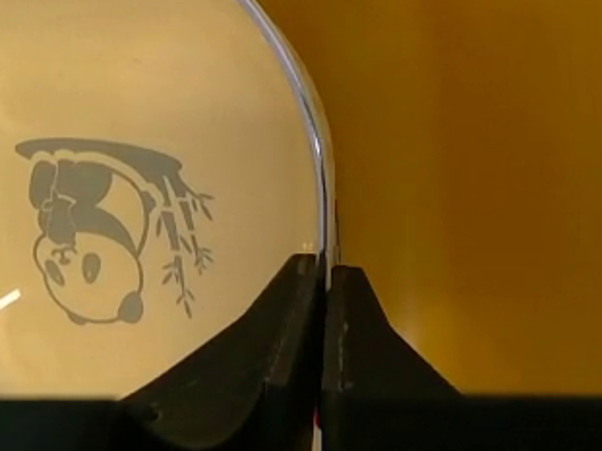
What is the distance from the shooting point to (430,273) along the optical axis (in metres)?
0.27

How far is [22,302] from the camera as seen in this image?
0.644ft

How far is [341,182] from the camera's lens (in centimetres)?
26.7

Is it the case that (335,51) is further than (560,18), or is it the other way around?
(335,51)

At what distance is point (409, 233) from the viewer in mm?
273

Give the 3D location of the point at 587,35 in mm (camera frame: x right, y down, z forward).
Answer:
(59, -39, 152)

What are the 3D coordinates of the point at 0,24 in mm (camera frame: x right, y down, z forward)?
(-69, -47, 179)

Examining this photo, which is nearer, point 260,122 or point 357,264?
point 260,122

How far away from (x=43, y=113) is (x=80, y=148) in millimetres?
12

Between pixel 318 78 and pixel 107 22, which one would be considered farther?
pixel 318 78

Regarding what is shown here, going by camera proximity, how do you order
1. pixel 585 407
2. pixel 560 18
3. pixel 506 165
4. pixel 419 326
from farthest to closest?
pixel 419 326 > pixel 506 165 > pixel 560 18 > pixel 585 407

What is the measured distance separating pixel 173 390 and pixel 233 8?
0.10 meters

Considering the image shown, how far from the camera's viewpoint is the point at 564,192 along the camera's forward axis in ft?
0.57

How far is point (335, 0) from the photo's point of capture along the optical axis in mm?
251

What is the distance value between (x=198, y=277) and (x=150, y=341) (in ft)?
0.07

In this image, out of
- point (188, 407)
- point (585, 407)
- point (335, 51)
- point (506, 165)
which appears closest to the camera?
point (585, 407)

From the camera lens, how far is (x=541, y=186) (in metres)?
0.19

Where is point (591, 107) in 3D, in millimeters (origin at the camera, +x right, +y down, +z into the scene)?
(61, -25, 156)

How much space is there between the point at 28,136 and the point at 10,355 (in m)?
0.06

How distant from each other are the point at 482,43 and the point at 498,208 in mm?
47

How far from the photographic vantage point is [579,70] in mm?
157

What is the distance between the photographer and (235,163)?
170 millimetres

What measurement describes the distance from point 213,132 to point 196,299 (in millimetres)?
39
